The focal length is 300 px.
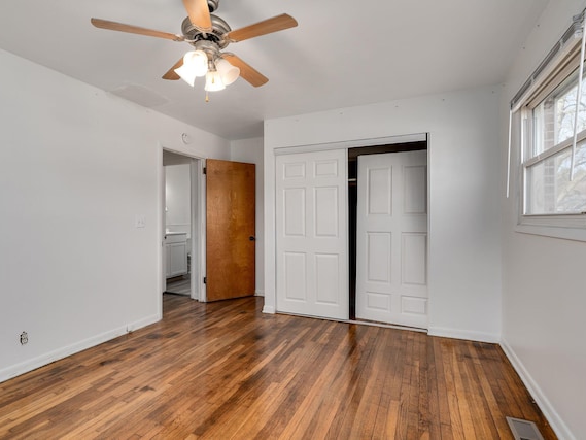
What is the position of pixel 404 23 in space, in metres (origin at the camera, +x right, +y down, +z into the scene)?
(0.73, -1.28, 1.93)

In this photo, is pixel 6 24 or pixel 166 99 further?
pixel 166 99

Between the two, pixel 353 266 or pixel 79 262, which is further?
pixel 353 266

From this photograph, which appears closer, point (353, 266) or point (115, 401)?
point (115, 401)

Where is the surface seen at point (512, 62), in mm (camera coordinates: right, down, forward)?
(1796, -1289, 2412)

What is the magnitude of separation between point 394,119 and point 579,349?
248 centimetres

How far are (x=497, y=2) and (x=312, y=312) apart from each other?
10.6ft

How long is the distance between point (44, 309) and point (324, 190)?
289cm

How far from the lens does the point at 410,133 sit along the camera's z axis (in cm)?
312

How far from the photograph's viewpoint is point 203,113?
3.59 m

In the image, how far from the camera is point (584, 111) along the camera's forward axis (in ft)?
4.77

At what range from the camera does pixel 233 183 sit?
4.52m

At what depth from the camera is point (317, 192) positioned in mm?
3610

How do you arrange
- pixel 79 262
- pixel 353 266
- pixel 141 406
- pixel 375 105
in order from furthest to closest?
pixel 353 266
pixel 375 105
pixel 79 262
pixel 141 406

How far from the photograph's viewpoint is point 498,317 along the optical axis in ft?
9.22

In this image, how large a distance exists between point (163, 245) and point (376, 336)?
2789 millimetres

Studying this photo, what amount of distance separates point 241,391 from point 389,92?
2960 mm

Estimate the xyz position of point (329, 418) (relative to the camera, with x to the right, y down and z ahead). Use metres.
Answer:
(0.21, 1.18, 1.76)

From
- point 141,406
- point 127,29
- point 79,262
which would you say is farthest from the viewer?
point 79,262

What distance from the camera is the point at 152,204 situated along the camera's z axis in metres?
3.45

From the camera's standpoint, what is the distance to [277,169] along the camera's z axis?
3.79 metres

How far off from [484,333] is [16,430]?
361cm

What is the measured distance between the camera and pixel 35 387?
2.11 meters
